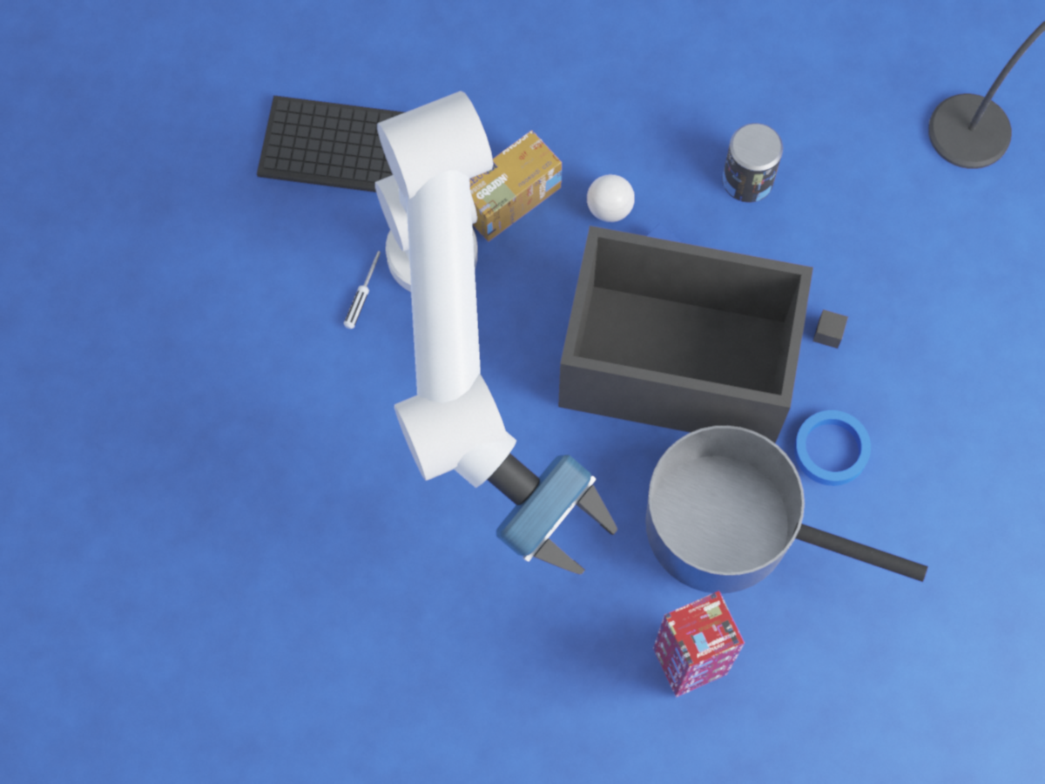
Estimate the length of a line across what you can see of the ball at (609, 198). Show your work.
Physical size ~ 6.5 cm
Endpoints: (587, 198), (633, 198)
Size in pixels = 633 - 587 = 46 px
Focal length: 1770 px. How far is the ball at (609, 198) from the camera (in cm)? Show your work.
Distance = focal length * physical size / size in pixels = 1770 * 6.5 / 46 = 250.1 cm
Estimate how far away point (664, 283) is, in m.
2.44
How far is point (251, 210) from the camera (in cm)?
254.8
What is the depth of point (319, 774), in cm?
227.6
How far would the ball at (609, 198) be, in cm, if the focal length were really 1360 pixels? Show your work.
Distance = focal length * physical size / size in pixels = 1360 * 6.5 / 46 = 192.2 cm
